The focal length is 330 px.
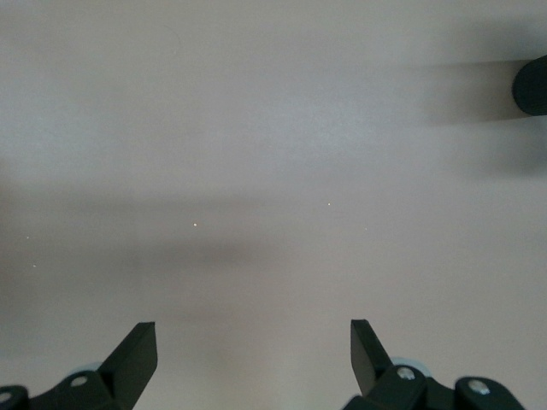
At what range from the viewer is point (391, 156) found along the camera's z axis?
58.4cm

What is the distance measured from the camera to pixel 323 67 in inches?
22.05

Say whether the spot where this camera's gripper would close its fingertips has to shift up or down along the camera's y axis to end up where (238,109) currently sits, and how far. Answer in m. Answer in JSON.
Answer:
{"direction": "up", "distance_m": 0.227}

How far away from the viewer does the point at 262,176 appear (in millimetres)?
590

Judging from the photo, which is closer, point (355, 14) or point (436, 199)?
point (355, 14)

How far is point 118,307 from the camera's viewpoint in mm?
632

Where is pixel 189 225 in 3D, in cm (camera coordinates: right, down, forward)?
(-15.8, 3.4, 60.5)

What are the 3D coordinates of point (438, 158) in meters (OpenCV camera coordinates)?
(0.288, -0.085, 0.584)

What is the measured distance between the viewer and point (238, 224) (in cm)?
60.4

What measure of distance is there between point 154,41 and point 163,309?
48.3 cm

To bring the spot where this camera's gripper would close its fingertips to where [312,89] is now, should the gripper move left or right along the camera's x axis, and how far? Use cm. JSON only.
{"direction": "right", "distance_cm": 7.4}

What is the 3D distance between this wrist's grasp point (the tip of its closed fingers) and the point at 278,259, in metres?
0.453

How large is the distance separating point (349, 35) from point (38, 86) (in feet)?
1.771

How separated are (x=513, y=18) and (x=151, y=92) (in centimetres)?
62.0

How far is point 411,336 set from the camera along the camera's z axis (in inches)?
25.18

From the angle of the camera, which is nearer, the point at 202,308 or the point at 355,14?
the point at 355,14

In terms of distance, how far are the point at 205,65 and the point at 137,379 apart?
20.95 inches

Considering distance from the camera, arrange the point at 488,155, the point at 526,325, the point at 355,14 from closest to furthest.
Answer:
the point at 355,14 → the point at 488,155 → the point at 526,325

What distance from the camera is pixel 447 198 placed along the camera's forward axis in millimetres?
596

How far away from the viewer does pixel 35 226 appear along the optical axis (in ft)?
1.987

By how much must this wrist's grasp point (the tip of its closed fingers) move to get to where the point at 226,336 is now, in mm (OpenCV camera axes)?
(-85, 193, 477)

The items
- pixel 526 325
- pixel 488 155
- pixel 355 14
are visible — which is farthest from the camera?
pixel 526 325

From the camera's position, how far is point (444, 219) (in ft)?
1.973

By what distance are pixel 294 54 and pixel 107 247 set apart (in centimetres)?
48.3

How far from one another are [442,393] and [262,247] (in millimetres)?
515

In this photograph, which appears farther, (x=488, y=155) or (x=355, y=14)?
(x=488, y=155)

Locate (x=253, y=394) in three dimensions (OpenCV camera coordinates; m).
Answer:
(-0.045, 0.379, 0.661)
